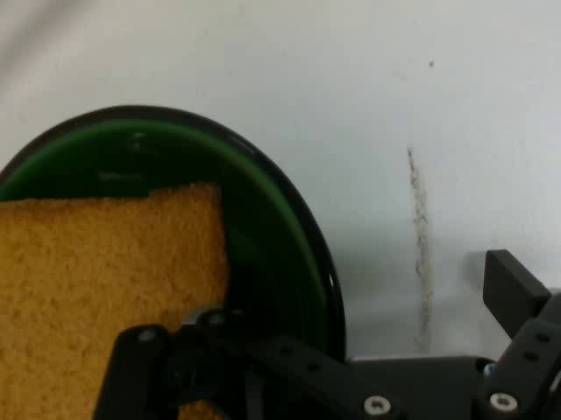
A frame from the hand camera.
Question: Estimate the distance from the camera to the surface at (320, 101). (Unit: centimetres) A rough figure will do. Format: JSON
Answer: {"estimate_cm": 21}

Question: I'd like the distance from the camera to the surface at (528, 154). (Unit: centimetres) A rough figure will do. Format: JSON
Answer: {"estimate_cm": 19}

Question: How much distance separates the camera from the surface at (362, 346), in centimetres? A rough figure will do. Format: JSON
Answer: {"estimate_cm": 20}

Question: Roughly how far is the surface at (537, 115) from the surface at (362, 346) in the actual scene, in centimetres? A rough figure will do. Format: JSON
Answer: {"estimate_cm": 11}

